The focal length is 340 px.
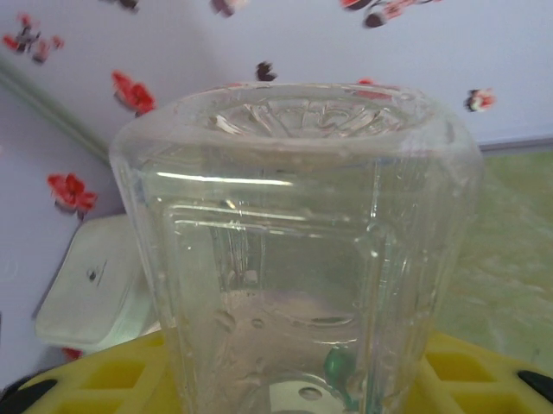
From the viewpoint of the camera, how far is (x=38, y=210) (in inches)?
26.53

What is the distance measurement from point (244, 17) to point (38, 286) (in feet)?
2.111

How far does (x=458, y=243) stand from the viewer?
1.577 ft

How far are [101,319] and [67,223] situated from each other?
0.268 metres

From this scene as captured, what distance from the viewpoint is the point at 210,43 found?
49.4 cm

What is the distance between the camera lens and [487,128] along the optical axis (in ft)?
1.718

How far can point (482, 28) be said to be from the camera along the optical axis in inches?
15.80

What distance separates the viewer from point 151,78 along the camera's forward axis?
0.578 m

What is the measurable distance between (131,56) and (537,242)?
0.663 m

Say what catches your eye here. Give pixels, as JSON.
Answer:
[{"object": "clear bottle", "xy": [294, 242]}]

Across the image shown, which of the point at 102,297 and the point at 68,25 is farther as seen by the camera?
the point at 102,297

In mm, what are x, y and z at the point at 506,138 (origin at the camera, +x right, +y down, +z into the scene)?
(364, -111, 532)

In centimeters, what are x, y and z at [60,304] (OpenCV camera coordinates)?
(-42.1, 18.8, 64.0)

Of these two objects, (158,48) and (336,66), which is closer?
(336,66)

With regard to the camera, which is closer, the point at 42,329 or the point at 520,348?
the point at 520,348

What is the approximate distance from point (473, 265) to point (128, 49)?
61.5 cm

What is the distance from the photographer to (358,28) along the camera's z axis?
0.430 meters

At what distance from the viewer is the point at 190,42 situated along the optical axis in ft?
1.638
